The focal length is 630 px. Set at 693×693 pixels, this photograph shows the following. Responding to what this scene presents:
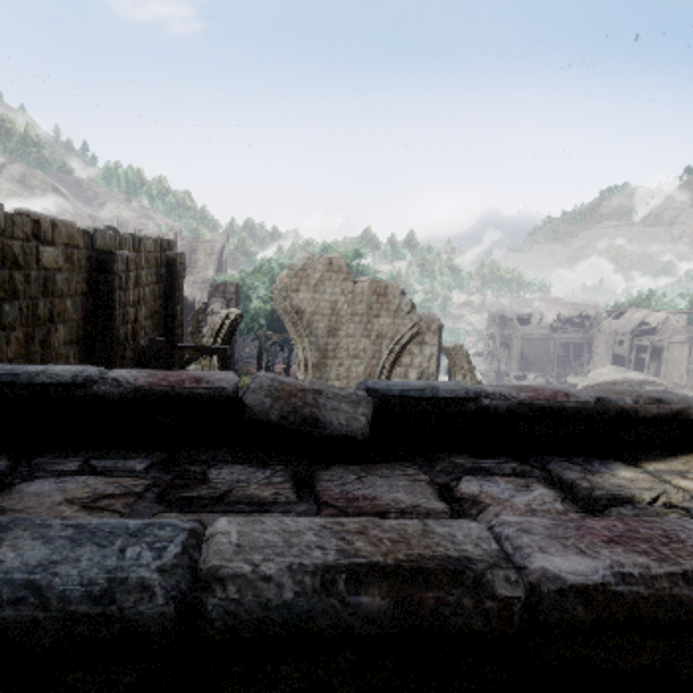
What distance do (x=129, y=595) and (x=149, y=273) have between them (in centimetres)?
1618

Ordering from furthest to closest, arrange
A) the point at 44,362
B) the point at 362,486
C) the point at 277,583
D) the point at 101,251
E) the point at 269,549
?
the point at 101,251, the point at 44,362, the point at 362,486, the point at 269,549, the point at 277,583

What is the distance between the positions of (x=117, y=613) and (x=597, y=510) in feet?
5.55

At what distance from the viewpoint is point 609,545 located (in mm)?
1165

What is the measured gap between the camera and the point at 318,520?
1247 millimetres

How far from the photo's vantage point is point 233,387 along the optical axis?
278 centimetres

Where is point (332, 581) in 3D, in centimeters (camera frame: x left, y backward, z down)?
(2, -102, 38)

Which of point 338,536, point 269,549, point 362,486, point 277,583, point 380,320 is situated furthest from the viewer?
point 380,320

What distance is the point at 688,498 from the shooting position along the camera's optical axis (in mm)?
2294

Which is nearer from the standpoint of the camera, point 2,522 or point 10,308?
point 2,522

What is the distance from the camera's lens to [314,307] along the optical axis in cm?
2290

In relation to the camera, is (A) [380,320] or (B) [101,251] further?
(A) [380,320]

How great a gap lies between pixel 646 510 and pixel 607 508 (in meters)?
0.15

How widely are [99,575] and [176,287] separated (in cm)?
1790

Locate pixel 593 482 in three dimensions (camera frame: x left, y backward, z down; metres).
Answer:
(-1.00, -2.44, 0.55)

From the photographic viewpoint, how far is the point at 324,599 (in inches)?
39.5

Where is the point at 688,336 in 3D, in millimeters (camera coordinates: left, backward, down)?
(-37268, -65767, -1127)

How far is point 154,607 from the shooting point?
0.98 m

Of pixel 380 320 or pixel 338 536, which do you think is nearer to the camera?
pixel 338 536

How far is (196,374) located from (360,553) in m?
1.95

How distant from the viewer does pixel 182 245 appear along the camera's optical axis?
7281 centimetres

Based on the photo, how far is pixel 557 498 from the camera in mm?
2236

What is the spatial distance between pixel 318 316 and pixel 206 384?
66.3ft
